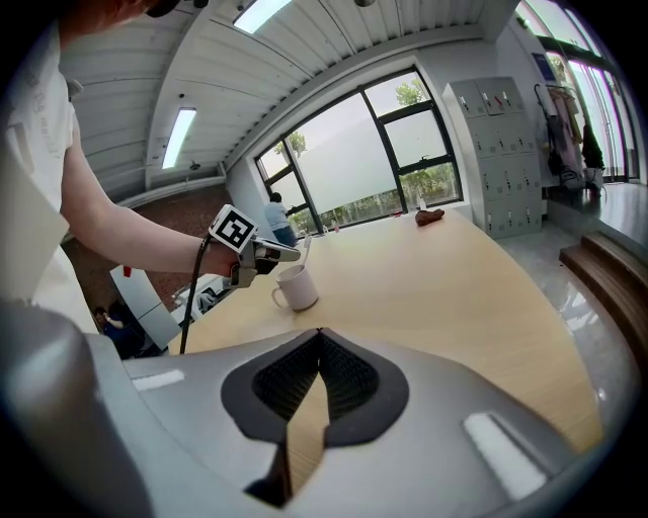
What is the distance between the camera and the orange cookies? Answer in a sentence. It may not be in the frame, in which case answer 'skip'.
skip
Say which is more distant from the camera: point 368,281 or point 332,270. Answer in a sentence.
My answer is point 332,270.
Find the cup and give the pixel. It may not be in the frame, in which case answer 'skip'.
297,289
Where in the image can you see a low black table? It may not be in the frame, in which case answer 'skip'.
skip
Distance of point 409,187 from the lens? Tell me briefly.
Maybe 2.05 m.
